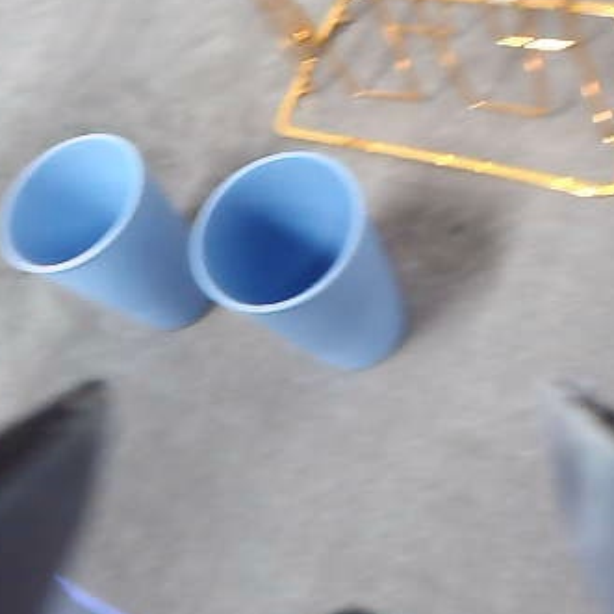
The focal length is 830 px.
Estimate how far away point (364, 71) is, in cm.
54.9
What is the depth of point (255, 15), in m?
0.61
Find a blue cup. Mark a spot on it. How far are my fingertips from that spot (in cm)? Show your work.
Where the fingertips would meet: pixel (342, 399), depth ≈ 13.4 cm
Blue cup: pixel (284, 245), depth ≈ 44.3 cm
Ahead = object depth - fingertip depth = 44.3 - 13.4 = 30.9 cm
Right of the fingertips ≈ -3.1 cm
Down from the fingertips ≈ -2.2 cm
Straight-line distance = √(ahead² + right² + down²) = √(30.9² + (-3.1)² + (-2.2)²) = 31.1 cm
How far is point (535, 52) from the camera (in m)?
0.50
